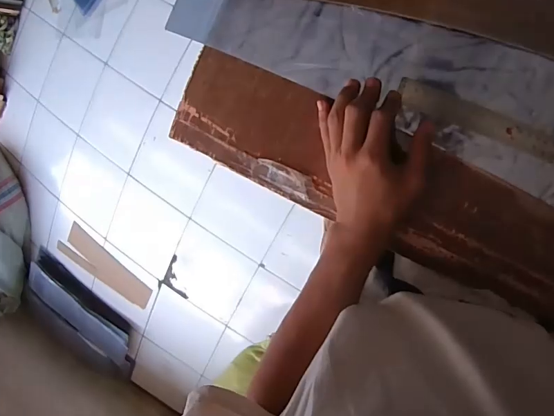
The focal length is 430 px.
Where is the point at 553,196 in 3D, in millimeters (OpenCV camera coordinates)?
(278, -13, 372)

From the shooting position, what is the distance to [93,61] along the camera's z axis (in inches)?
65.24

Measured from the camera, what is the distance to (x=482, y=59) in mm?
362

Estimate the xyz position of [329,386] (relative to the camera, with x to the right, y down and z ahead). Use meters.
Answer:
(0.033, 0.128, 0.289)

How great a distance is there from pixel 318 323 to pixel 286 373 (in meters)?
0.056

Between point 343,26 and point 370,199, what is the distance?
17.6 cm

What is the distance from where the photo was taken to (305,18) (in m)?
0.408

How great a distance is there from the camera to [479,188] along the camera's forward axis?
0.401 metres

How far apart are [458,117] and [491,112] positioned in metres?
0.033

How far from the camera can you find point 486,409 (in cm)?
21.9

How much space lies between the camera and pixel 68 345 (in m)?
2.005

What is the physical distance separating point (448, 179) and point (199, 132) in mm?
277

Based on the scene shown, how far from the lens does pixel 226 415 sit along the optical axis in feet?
1.109

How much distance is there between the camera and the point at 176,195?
169.5 centimetres

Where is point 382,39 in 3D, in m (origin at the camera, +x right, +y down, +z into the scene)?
(0.096, -0.166, 0.390)

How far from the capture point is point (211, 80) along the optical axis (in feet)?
1.505
